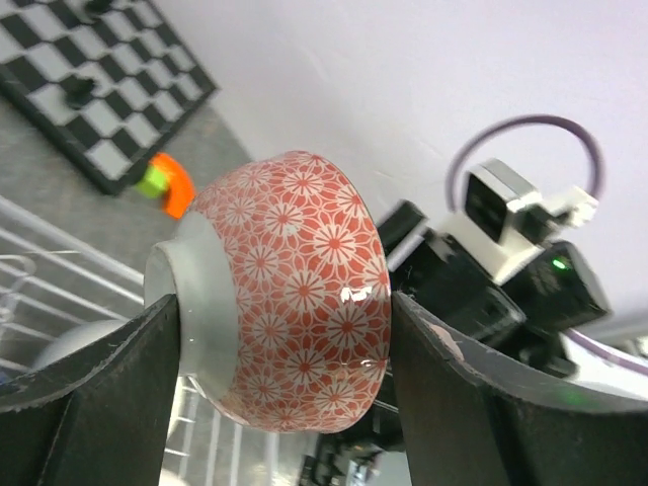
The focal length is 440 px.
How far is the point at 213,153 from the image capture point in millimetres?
633

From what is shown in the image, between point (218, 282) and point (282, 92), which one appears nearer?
point (218, 282)

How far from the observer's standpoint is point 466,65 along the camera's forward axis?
24.45 inches

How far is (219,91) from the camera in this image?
696 millimetres

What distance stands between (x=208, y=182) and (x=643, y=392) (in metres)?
0.551

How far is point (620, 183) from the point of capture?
677 mm

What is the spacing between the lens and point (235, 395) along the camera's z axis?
13.4cm

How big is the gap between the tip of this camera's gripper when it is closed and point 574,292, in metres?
0.263

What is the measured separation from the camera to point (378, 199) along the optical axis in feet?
2.518

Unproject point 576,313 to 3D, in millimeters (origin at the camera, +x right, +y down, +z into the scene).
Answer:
(184, 52, 334)

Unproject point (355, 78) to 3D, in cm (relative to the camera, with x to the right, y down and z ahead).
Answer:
(4.6, -24.5, 65.6)

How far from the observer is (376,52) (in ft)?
2.067

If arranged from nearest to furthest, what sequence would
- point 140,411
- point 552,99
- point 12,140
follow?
point 140,411 < point 12,140 < point 552,99

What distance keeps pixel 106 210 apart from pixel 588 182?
67.2 centimetres

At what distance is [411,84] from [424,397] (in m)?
0.616

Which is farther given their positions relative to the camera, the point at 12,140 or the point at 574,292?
the point at 12,140

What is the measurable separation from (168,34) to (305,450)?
1.988 feet

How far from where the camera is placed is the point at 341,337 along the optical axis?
0.129 meters

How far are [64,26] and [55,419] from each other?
0.537 m

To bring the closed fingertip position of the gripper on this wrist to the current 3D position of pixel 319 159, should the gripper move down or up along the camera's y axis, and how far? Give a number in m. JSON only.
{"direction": "up", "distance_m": 0.048}

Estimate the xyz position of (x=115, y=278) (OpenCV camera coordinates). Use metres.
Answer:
(-0.211, 0.036, 0.426)

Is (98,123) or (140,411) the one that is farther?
(98,123)

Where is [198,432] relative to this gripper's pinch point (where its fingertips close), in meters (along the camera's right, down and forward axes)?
(-0.117, 0.179, 0.297)

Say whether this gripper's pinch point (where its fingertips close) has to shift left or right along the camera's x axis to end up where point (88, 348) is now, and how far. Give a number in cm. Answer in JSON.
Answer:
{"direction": "left", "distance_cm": 3.7}

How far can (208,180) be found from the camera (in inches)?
23.75

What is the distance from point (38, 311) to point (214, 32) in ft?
1.587

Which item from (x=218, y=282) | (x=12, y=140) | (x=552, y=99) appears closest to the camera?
(x=218, y=282)
